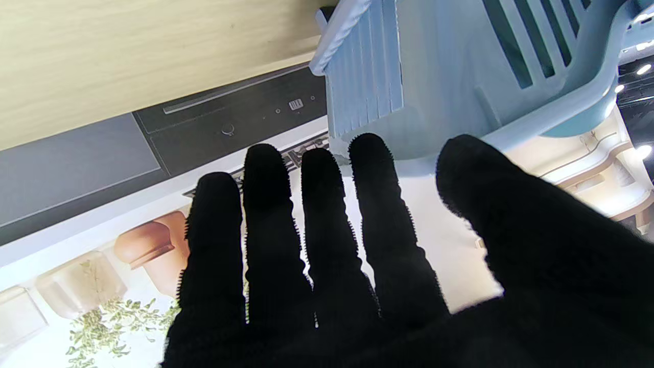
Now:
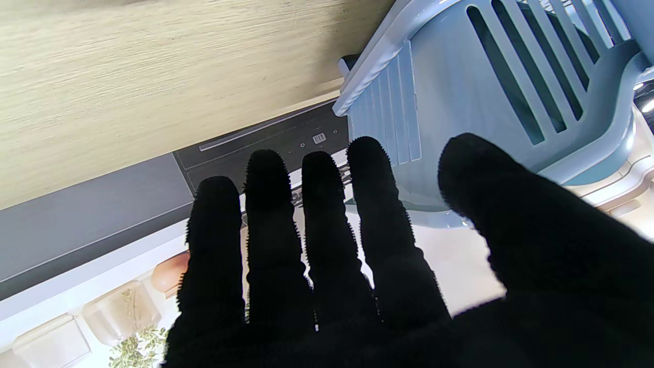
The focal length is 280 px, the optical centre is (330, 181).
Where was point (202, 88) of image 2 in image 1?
[159, 30]
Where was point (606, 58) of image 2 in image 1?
[597, 3]
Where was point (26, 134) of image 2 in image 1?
out of view
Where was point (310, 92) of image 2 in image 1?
[286, 51]
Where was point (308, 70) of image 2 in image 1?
[282, 21]
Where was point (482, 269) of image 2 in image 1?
[455, 240]
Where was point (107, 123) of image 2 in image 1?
[44, 66]
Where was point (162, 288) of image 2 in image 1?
[127, 258]
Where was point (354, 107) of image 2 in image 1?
[333, 63]
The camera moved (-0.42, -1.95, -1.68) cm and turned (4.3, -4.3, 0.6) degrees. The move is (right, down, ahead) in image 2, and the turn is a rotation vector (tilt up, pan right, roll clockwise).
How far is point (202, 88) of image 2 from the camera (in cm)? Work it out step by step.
Match in image 1: (159, 30)
Lens distortion: small
With the camera's turn undone = (159, 30) rotated by (-4.3, 4.3, -0.6) degrees = (191, 63)
Shift in y = 63 - 88 = -25 px
Pixels from centre = 63 - 181 = -118 px
Depth = (focal length × move down - pixels from centre × move ahead) / shift = (280 × (-1.95) - (-118) × (-1.68)) / (-25) = (-546 - 198.24) / (-25) = -744.24 / (-25) = 29.8 cm
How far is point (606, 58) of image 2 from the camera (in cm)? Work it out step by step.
Match in image 1: (597, 3)
Lens distortion: too large to triangulate
Estimated depth ≈ 19.3 cm
